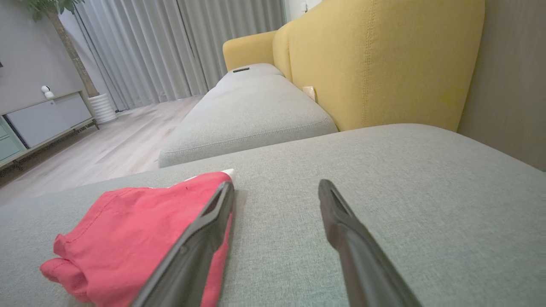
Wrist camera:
**Estimate the camera's range to the low cabinet at pixel <47, 115>. [m] Reply in plain English.**
Roughly 1.9 m.

**How far is the white ribbed pot at pixel <103, 107> from me, looking through this camera? [m] Reply in plain English.**
I'd say 2.8 m.

**what depth is the spot at <100, 178> at
[m] Reply in plain English.**
The depth is 1.3 m.

**Can you tell me whether the spot at <358, 233> or the spot at <264, 236> is closer to the camera? Reply in plain English.**
Should be the spot at <358, 233>.

**farther from camera: the spot at <469, 215> or the spot at <126, 98>? Reply in plain English.**
The spot at <126, 98> is further away.

